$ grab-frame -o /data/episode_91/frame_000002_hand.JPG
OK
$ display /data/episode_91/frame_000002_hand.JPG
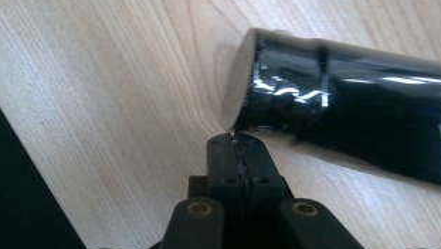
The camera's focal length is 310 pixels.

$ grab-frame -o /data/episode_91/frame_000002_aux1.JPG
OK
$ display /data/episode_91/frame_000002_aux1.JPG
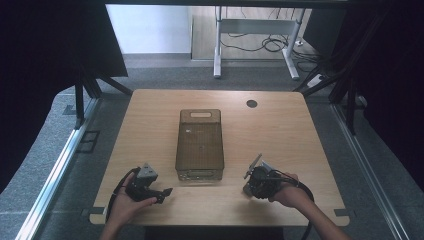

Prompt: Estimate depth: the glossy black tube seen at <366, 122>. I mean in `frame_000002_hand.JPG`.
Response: 4.2 inches

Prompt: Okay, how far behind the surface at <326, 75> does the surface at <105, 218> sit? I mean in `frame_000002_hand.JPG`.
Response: 1.5 inches

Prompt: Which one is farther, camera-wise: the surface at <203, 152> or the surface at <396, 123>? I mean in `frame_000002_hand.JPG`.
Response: The surface at <203, 152>

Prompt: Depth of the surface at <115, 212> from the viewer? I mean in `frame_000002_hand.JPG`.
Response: 5.5 inches

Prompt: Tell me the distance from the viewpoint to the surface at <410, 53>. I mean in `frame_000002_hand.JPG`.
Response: 5.3 inches

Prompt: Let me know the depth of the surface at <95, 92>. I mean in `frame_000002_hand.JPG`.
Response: 5.3 inches

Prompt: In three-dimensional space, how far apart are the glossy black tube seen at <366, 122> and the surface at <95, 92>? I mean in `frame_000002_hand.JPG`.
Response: 4.3 inches

